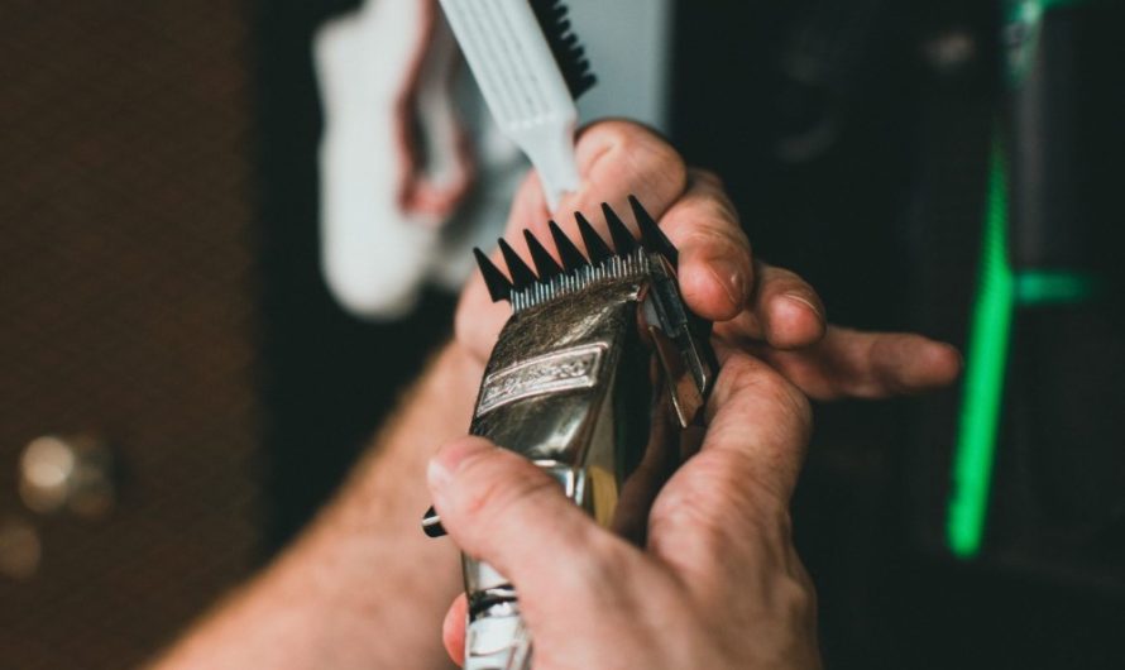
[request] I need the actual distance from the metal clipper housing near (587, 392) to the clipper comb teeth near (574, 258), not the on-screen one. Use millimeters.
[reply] approx 61 millimeters
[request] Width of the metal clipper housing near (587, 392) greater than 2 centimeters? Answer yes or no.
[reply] yes
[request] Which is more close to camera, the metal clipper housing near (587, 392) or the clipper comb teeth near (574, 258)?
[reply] The metal clipper housing.
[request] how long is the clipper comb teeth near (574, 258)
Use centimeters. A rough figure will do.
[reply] Around 5 centimeters long.
